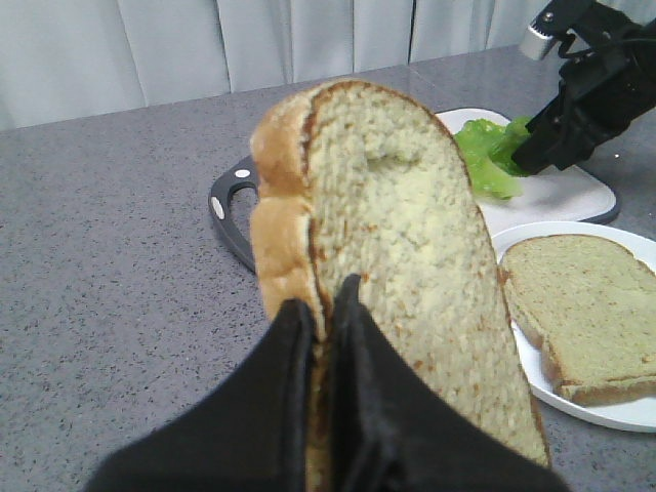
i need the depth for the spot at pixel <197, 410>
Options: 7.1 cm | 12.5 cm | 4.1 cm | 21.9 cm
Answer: 7.1 cm
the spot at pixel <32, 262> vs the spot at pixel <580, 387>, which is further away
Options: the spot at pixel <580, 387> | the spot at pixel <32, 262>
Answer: the spot at pixel <32, 262>
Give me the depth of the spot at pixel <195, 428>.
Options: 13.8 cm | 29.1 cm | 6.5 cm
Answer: 6.5 cm
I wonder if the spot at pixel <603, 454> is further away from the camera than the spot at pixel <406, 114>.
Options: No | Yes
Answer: Yes
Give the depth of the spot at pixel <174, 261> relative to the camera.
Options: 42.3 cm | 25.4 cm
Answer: 42.3 cm
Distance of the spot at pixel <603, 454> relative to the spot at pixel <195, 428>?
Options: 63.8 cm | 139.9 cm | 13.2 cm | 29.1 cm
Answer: 29.1 cm
